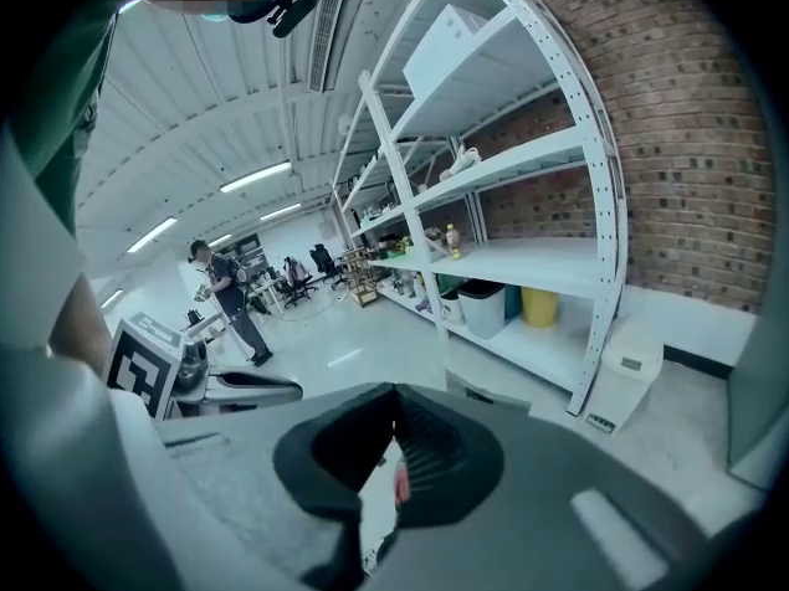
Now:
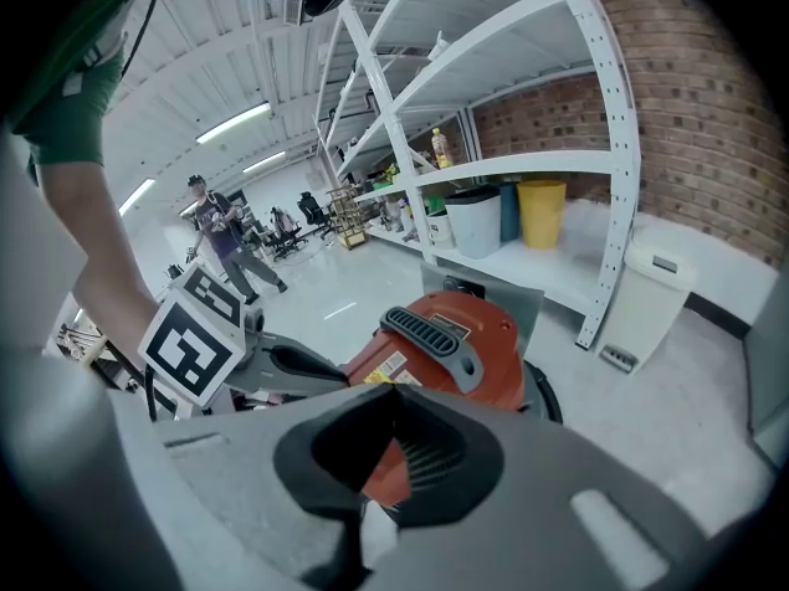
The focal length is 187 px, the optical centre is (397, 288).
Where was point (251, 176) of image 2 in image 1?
[267, 223]
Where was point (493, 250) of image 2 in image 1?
[499, 330]
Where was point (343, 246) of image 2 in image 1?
[355, 302]
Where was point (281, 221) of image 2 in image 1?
[294, 270]
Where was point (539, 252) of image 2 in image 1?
[538, 330]
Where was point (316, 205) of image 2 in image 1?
[328, 258]
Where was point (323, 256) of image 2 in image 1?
[334, 308]
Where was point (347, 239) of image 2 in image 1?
[360, 296]
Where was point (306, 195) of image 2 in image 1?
[319, 247]
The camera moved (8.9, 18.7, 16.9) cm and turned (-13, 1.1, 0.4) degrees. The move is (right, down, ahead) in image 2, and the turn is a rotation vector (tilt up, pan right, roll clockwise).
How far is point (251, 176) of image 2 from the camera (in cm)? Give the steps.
Match in image 1: (267, 223)
Lens distortion: too large to triangulate
Depth ≈ 430.6 cm
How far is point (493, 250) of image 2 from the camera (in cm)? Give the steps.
Match in image 1: (499, 330)
Lens distortion: too large to triangulate
Depth ≈ 82.6 cm
